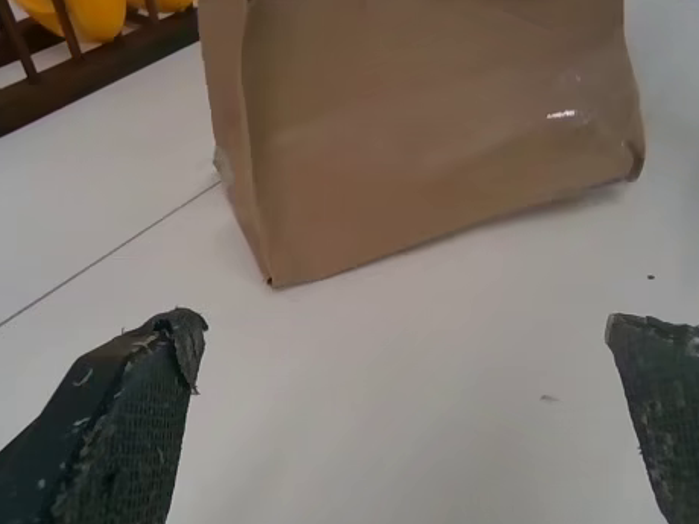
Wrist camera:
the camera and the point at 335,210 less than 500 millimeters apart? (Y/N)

Y

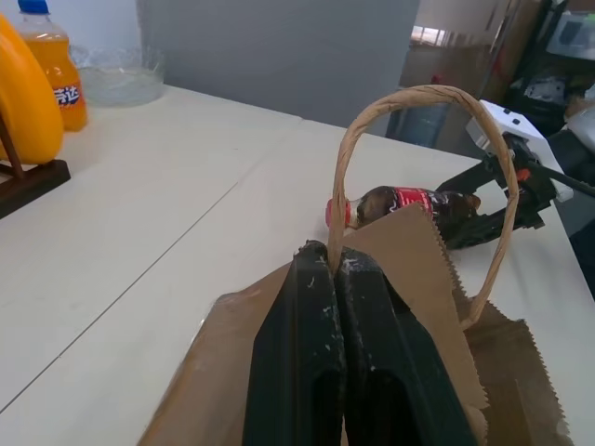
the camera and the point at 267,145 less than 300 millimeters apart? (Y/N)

N

